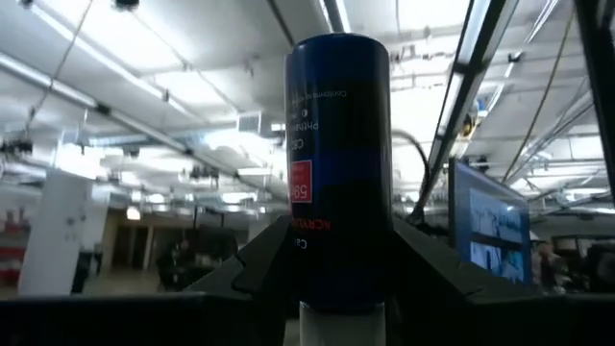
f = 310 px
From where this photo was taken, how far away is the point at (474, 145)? The camera is 4.400 meters from the point at (474, 145).
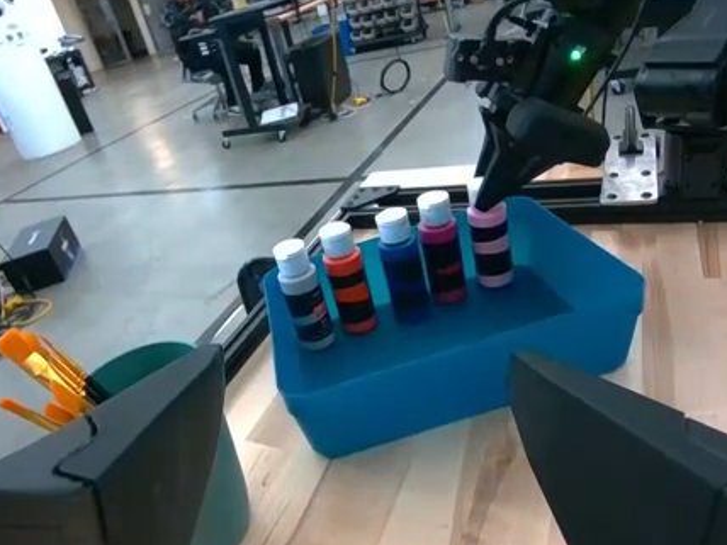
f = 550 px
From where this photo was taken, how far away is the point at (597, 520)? The camera is 0.082 meters from the point at (597, 520).
